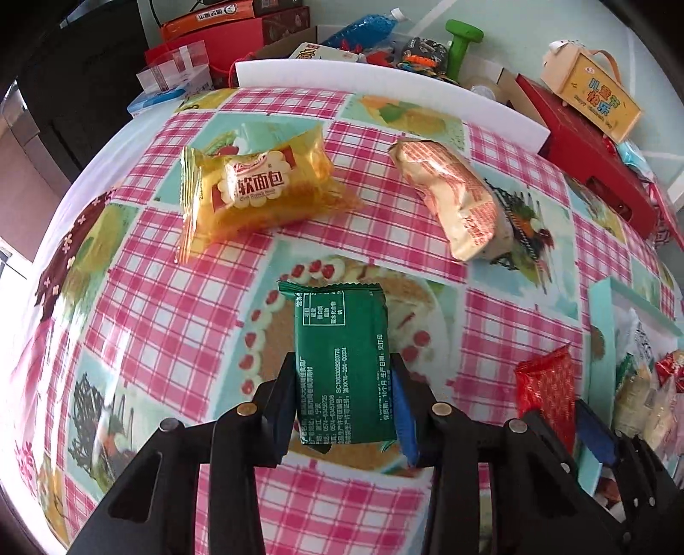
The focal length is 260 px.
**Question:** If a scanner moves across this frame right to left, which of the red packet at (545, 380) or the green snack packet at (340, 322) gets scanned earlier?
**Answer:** the red packet

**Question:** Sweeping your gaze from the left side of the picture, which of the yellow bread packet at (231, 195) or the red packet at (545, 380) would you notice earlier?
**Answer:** the yellow bread packet

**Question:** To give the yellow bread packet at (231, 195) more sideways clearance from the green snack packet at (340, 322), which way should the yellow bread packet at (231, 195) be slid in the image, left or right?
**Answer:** left

